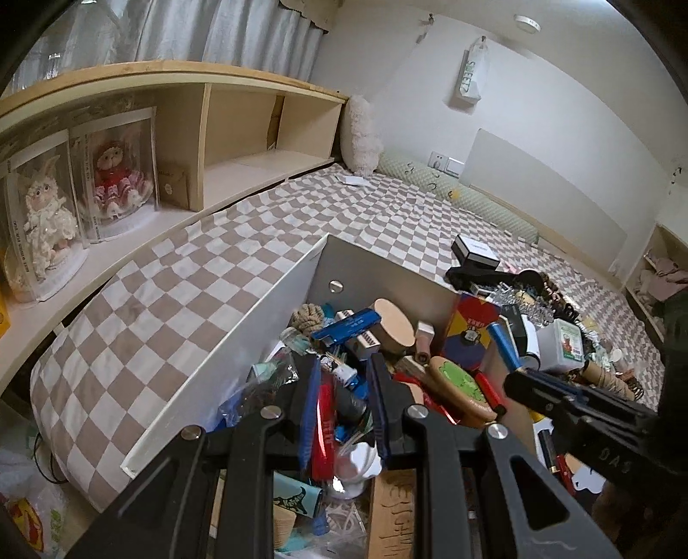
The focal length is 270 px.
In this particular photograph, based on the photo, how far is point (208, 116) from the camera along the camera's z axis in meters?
0.564

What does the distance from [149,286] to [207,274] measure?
0.300 ft

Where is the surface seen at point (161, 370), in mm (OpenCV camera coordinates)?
(-190, 79, 226)

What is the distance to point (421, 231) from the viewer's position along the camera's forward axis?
73.6 cm

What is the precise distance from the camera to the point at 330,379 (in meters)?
0.199

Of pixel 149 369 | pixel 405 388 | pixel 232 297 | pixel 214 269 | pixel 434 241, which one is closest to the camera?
pixel 405 388

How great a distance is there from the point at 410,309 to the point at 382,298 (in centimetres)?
3.9

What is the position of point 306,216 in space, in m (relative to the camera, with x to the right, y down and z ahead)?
(-0.080, -0.180, 0.584)

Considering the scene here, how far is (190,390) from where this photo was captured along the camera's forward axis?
0.125 metres

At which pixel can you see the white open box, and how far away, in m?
[224,357], 0.160 m

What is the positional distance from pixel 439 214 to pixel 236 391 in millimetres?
958

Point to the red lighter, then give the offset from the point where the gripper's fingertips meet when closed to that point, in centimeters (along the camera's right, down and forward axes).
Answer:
[326, 426], offset (-1.0, 5.3, 3.1)

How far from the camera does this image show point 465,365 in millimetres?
290

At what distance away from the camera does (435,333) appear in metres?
0.321

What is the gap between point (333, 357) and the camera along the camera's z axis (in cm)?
22.3

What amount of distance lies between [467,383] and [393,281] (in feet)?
0.496

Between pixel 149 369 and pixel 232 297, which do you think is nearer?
pixel 149 369

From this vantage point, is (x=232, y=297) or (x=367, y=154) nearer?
(x=232, y=297)

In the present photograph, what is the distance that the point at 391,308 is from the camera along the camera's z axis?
0.314m
